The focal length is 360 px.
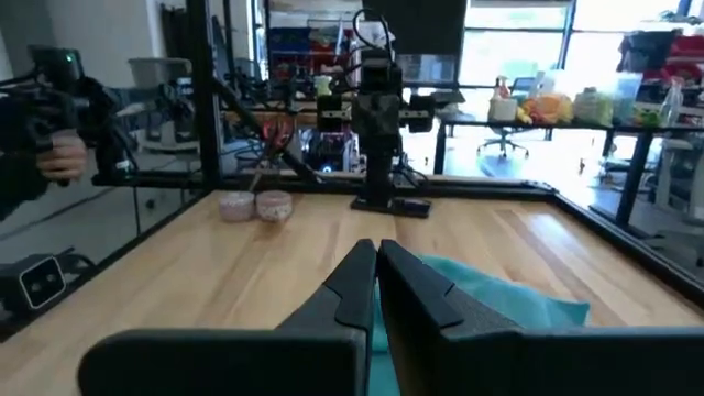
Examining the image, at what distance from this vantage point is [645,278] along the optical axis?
18.20 inches

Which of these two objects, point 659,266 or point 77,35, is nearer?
point 659,266

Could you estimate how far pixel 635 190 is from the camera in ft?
8.47

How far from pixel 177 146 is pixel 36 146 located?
2175 mm

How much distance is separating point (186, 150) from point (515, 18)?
11.913 ft

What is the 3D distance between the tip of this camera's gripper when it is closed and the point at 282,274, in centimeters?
37.0

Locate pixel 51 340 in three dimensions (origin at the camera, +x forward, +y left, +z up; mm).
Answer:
(337, 284, -134)

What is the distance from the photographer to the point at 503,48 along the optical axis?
3990 millimetres

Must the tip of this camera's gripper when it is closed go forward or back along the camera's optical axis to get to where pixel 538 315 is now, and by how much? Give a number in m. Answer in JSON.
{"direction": "forward", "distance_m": 0.227}

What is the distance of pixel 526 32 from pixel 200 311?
14.979 feet

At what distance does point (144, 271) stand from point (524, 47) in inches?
177.91

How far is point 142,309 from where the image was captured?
0.38 m

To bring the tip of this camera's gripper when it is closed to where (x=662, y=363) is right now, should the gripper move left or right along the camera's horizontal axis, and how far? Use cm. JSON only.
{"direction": "right", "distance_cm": 2.1}

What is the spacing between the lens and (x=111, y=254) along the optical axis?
1.569 feet

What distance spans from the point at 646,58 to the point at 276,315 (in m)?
4.17

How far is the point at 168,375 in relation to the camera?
0.04 meters

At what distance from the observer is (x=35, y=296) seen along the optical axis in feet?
1.19

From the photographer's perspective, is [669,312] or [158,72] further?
[158,72]

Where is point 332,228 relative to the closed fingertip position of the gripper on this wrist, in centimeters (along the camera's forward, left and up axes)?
(48.6, 4.1, -3.0)

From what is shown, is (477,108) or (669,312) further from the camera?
(477,108)

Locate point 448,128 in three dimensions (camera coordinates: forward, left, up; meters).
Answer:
(2.470, -0.666, 0.485)

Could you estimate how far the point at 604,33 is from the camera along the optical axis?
12.614 feet

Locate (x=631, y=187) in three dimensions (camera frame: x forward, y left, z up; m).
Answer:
(2.580, -2.033, 0.082)

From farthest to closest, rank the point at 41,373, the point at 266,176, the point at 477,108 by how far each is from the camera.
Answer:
the point at 477,108 → the point at 266,176 → the point at 41,373

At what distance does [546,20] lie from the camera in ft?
12.77

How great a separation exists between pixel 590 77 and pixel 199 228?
2416 millimetres

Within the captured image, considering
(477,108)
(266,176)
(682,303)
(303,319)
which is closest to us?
(303,319)
